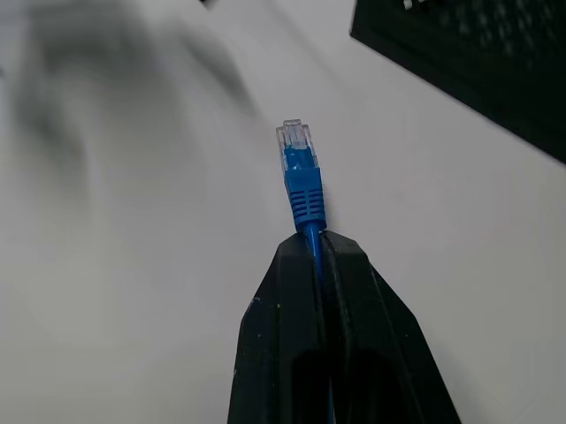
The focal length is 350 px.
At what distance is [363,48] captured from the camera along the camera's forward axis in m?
0.203

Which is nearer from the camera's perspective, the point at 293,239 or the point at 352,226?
the point at 293,239

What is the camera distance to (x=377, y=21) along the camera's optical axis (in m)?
0.187

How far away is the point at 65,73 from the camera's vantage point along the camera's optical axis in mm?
175

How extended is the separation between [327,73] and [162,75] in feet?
0.283

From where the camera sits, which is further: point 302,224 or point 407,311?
point 302,224

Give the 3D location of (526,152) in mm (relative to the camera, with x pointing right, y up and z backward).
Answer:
(114, 27, -158)

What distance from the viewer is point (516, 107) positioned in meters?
0.154

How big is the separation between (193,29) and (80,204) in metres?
0.128

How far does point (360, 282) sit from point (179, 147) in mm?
107

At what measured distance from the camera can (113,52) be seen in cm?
18.7

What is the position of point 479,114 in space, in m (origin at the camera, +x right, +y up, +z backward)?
(0.098, 0.048, -0.169)

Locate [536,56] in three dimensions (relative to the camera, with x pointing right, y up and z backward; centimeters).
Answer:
(10.4, 6.2, -13.9)

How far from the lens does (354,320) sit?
0.062 metres

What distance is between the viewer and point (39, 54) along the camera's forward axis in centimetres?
18.3

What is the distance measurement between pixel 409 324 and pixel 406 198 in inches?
3.29

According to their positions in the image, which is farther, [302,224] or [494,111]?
[494,111]

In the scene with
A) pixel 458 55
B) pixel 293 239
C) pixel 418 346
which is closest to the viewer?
pixel 418 346

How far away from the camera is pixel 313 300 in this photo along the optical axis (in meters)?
0.065

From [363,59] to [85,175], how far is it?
0.510 feet

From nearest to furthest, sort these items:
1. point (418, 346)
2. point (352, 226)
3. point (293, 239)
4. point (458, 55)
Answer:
point (418, 346) < point (293, 239) < point (352, 226) < point (458, 55)

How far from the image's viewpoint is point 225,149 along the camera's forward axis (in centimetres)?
14.9
